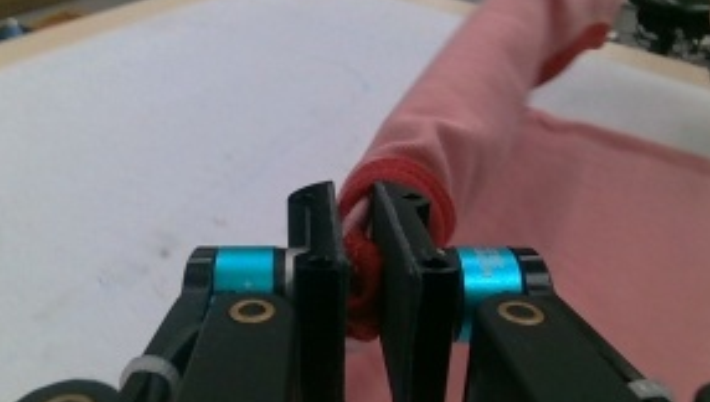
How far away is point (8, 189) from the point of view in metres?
0.251

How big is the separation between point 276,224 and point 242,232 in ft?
0.059

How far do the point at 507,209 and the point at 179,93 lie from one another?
8.76 inches

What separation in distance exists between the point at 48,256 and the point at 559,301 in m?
0.213

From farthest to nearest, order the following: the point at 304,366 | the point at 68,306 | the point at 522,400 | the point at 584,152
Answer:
the point at 584,152 > the point at 68,306 > the point at 304,366 > the point at 522,400

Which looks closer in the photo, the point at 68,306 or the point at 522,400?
the point at 522,400

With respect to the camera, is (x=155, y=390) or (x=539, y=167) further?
(x=539, y=167)

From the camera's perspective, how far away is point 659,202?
0.324 m

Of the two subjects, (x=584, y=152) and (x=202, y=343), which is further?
(x=584, y=152)

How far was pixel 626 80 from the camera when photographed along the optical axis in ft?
1.584

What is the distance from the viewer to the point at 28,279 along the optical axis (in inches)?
8.14

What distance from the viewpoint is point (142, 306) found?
0.676 feet

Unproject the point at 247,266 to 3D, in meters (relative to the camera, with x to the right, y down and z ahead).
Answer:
(-0.019, 0.011, 0.091)

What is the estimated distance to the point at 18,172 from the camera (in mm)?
263

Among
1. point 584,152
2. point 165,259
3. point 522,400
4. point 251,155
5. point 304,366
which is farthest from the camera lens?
point 584,152

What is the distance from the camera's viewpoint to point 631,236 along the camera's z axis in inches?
11.61

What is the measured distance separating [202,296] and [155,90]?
0.987ft

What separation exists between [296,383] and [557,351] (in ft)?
0.107

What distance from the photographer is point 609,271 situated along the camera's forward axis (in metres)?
0.270

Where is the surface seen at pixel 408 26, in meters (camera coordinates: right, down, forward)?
(0.049, -0.166, 0.526)

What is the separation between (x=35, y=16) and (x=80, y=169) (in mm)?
2137

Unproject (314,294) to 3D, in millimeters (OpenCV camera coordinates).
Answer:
(-7, 15, 85)

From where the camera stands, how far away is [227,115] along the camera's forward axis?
343 mm
